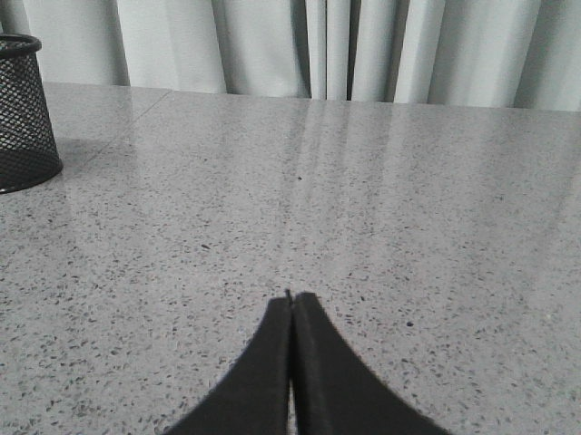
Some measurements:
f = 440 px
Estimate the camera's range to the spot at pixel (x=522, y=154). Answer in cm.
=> About 43.6cm.
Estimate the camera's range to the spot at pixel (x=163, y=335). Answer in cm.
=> About 20.7cm.
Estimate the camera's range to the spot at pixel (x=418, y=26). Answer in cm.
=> About 55.4cm.
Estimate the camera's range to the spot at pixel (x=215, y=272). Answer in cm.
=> About 25.1cm.
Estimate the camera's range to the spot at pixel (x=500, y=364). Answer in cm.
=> About 20.1cm.
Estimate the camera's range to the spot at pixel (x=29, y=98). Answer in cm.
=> About 31.9cm.
